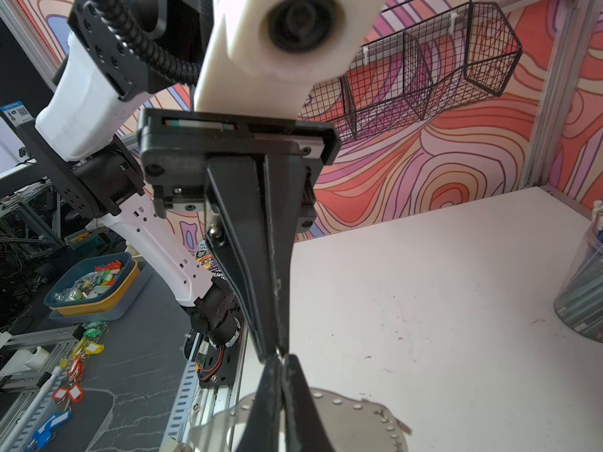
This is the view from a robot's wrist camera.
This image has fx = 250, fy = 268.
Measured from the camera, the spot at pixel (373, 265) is 593 mm away.
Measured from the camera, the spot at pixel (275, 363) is 87 mm away.
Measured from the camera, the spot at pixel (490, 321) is 444 mm away.
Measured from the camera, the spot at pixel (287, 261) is 113 mm away.
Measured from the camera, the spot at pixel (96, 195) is 320 mm away.
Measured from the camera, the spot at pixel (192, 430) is 409 mm away.
